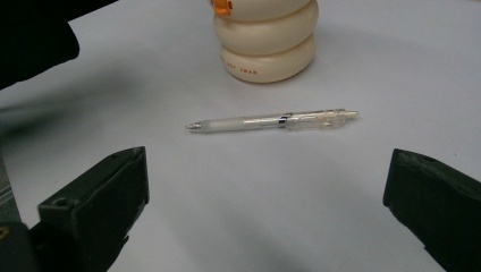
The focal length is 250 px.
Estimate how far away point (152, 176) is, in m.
0.202
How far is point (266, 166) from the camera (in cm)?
19.0
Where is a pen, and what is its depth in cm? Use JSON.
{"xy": [272, 120], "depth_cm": 20.8}
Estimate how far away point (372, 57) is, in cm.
25.2
